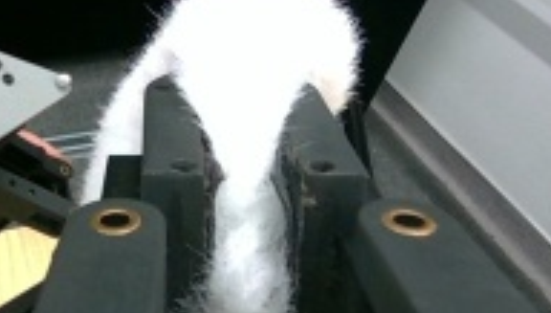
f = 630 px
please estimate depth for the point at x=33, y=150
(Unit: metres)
~0.3 m.
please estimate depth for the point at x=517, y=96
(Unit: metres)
~1.5 m.
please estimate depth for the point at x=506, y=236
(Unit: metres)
~1.6 m.
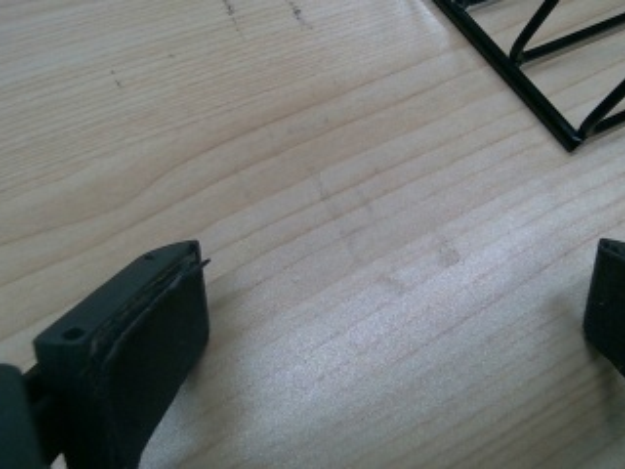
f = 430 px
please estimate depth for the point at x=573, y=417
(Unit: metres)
~0.1 m.
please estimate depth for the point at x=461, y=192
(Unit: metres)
~0.1 m.
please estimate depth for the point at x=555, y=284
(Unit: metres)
~0.1 m.
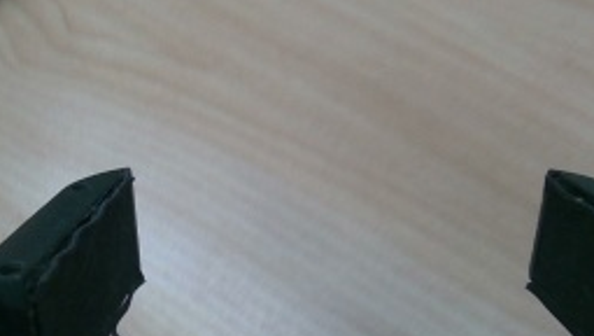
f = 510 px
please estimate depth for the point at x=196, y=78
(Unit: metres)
~0.2 m.
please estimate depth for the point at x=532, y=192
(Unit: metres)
~0.2 m.
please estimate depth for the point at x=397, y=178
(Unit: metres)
~0.2 m.
